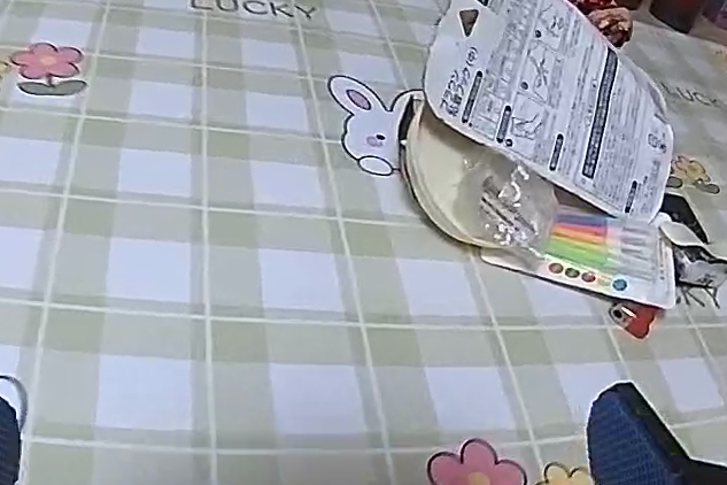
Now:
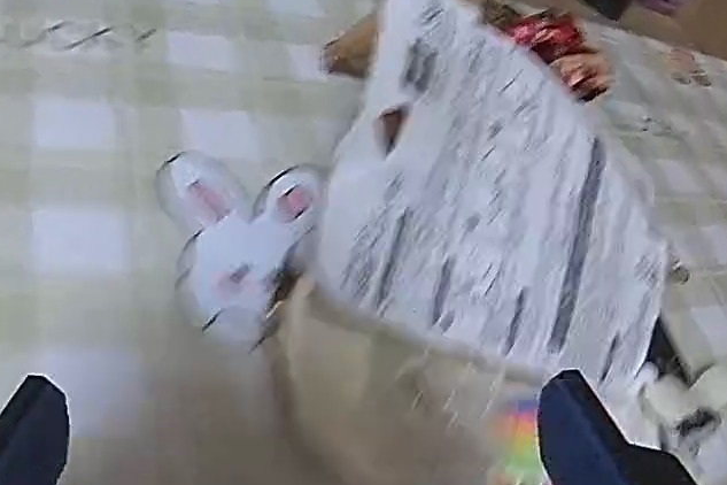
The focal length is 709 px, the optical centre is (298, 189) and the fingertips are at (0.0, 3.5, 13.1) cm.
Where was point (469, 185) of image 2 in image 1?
[520, 64]
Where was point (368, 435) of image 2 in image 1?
[463, 210]
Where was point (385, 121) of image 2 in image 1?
[463, 16]
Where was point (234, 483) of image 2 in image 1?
[376, 238]
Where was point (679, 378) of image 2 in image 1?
[692, 231]
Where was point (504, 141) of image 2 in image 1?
[544, 42]
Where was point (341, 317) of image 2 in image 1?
[441, 128]
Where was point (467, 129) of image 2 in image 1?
[518, 31]
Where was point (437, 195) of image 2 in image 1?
[499, 66]
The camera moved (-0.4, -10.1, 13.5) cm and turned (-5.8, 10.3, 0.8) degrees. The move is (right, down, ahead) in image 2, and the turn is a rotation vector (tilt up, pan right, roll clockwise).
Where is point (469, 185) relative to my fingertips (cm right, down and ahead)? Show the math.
In image 1: (520, 64)
Lens distortion: small
Corrected for the turn = (520, 64) rotated by (5.8, -10.3, -0.8) degrees = (387, -8)
Shift in y = -8 − 185 = -193 px
Pixels from centre = -8 − 189 = -197 px
Depth = (focal length × move down − pixels from centre × move ahead) / shift = (709 × (-10.1) − (-197) × 13.5) / (-193) = (-7160.9 − (-2659.5)) / (-193) = -4501.4 / (-193) = 23.3 cm
Right of the camera = (x − centre x) × depth / focal length = (469 − 298) × 23.3 / 709 = 5.6 cm
Down from the camera = (y − centre y) × depth / focal length = (185 − 189) × 23.3 / 709 = -0.1 cm
From the fingertips = (right, down, depth) − fingertips = (5.6, -0.1, 23.3) − (0.0, 3.5, 13.1) = (5.6, -3.6, 10.2) cm
If I closed now, would that point be between the fingertips? no
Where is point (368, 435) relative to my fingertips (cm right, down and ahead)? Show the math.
In image 1: (463, 210)
Lens distortion: small
Corrected for the turn = (463, 210) rotated by (5.8, -10.3, -0.8) degrees = (333, 137)
Shift in y = 137 − 435 = -298 px
Pixels from centre = 137 − 189 = -52 px
Depth = (focal length × move down − pixels from centre × move ahead) / shift = (709 × (-10.1) − (-52) × 13.5) / (-298) = (-7160.9 − (-702)) / (-298) = -6458.9 / (-298) = 21.7 cm
Right of the camera ≈ 2.2 cm
Down from the camera ≈ 7.9 cm
From the fingertips = (right, down, depth) − fingertips = (2.2, 7.9, 21.7) − (0.0, 3.5, 13.1) = (2.2, 4.4, 8.6) cm
If I closed now, would that point be between the fingertips? no
